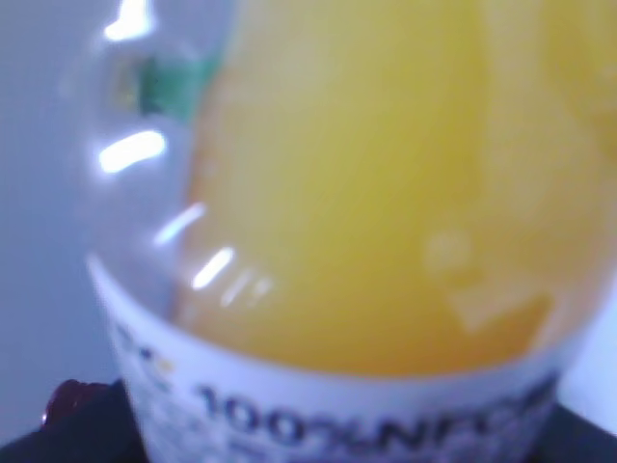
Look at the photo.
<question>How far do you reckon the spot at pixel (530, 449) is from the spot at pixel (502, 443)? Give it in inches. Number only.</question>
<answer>0.2</answer>
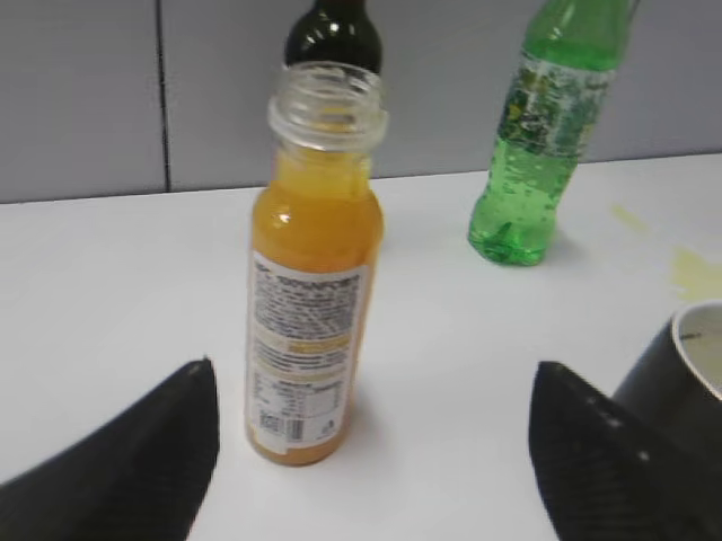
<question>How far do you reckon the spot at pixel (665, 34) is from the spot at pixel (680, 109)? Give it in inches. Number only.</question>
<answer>4.0</answer>
